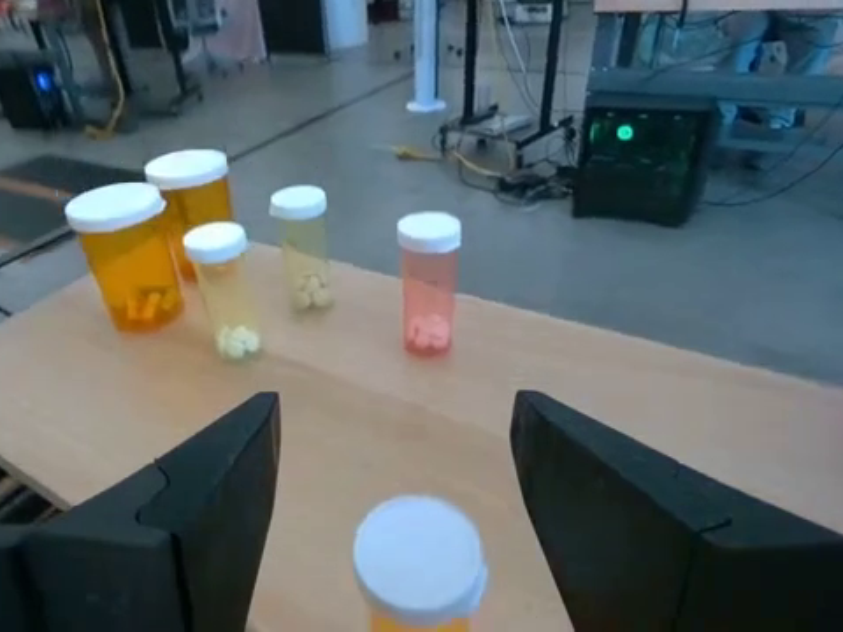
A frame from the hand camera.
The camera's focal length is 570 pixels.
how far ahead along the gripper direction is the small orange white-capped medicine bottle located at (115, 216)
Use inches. 6.7 in
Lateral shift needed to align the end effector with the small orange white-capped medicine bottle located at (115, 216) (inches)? 4.7 in left
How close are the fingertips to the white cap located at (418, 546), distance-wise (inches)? 1.2 in
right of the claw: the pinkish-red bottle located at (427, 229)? yes
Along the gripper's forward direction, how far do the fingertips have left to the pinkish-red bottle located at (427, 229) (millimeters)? 140 mm
